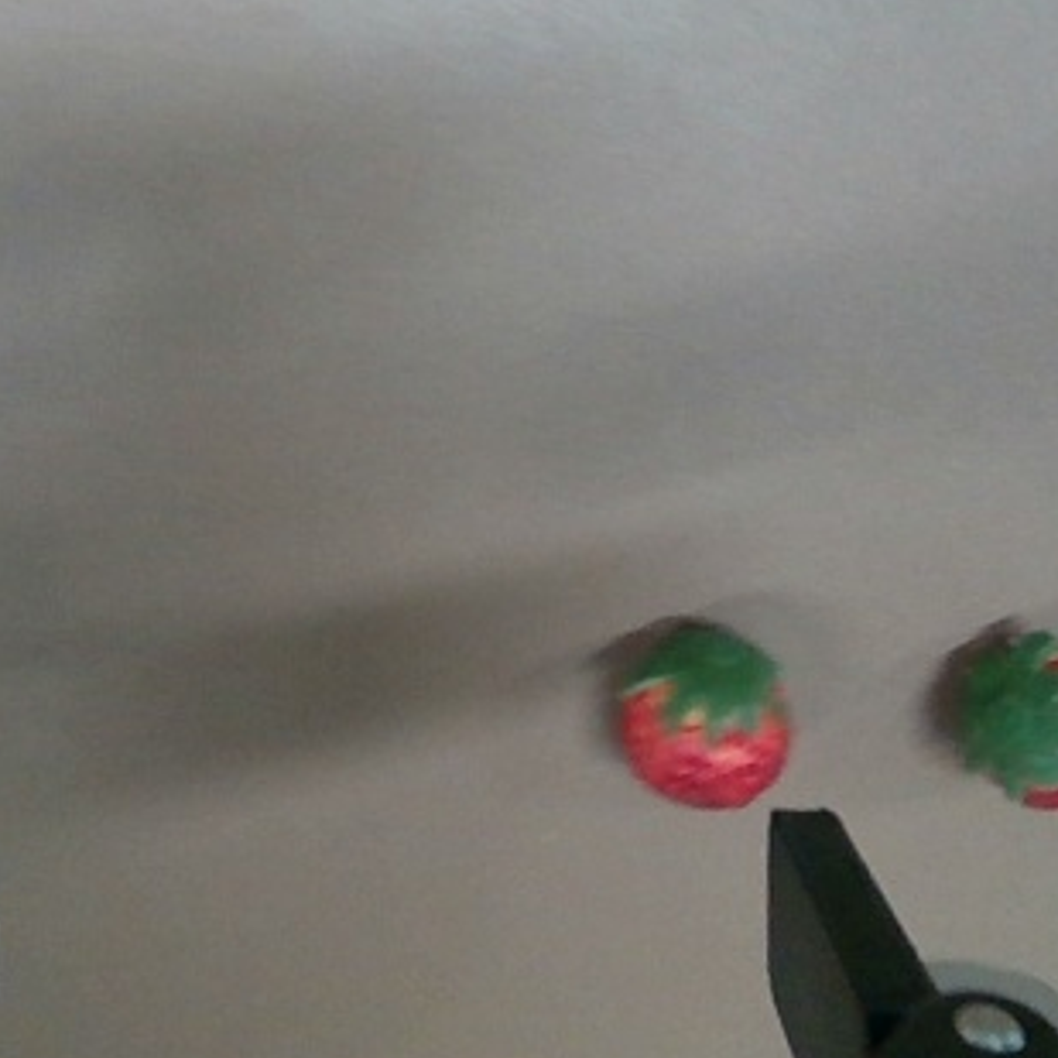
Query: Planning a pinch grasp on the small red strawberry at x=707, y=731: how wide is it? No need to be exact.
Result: 0.03 metres
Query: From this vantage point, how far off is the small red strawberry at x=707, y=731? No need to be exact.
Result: 0.23 metres
